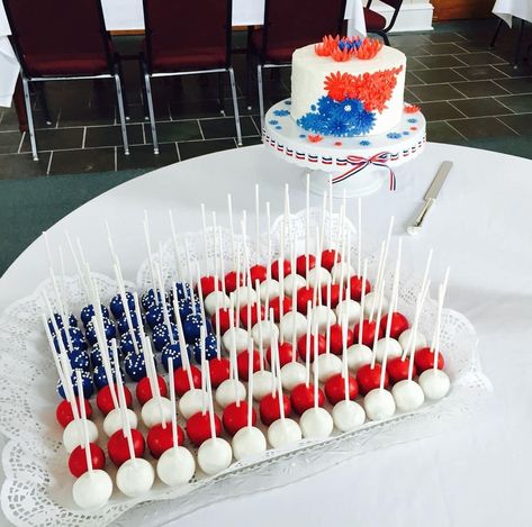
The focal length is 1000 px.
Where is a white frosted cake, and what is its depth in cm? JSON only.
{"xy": [348, 87], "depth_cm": 175.1}
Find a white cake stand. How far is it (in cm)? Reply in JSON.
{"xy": [345, 152], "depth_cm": 170.4}
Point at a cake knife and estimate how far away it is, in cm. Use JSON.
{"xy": [430, 197], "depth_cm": 171.9}
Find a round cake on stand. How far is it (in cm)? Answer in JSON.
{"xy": [346, 116], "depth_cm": 173.4}
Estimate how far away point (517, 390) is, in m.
1.319
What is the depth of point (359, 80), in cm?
174.8
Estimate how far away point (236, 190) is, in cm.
177.1
